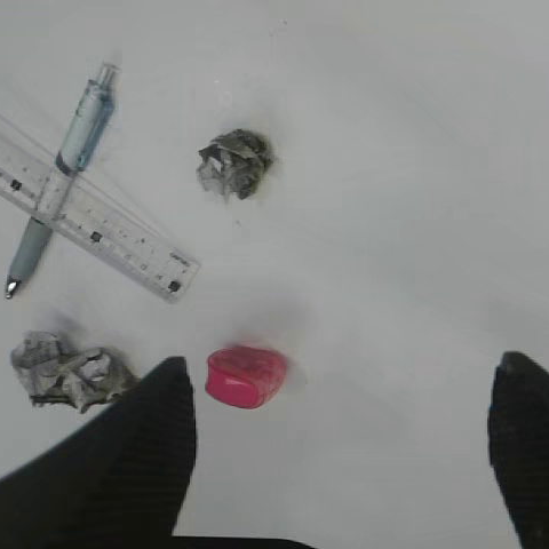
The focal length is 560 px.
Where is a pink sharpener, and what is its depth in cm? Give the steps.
Location: (247, 376)
Endpoints: (208, 372), (284, 382)
Size in the image = sqrt((284 - 208)^2 + (382 - 372)^2) = 77 px
Physical size: about 4.2 cm
Depth = focal length * physical size / size in the image = 560 * 4.2 / 77 = 30.5 cm
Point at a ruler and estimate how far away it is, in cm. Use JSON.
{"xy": [113, 233], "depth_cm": 31.5}
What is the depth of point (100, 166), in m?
0.315
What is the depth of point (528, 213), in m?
0.281
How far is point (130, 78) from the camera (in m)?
0.302
